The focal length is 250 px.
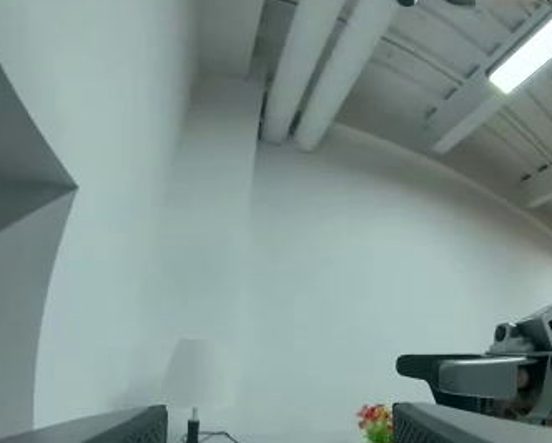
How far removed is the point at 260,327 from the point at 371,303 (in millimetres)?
626

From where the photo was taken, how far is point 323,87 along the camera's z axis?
131.0 centimetres

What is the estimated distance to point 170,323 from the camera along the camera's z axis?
85.1 centimetres

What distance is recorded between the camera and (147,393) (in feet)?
2.336

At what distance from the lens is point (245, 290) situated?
114.2cm

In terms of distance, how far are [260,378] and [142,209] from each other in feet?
2.781

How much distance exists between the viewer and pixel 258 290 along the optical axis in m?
1.158

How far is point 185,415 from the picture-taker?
27.29 inches

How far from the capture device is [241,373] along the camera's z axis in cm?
95.1

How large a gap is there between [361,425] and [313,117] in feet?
4.975

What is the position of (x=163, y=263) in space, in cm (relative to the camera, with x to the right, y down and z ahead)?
(-45.2, 15.9, 94.5)

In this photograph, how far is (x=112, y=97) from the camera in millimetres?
459

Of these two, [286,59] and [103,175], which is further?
[286,59]

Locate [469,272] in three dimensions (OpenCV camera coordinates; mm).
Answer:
(1421, 311, 1553)

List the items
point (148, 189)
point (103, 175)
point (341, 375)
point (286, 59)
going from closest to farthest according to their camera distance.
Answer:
point (103, 175)
point (148, 189)
point (341, 375)
point (286, 59)

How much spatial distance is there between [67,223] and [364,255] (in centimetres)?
135.8

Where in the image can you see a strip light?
(546, 39)

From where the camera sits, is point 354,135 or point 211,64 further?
point 354,135
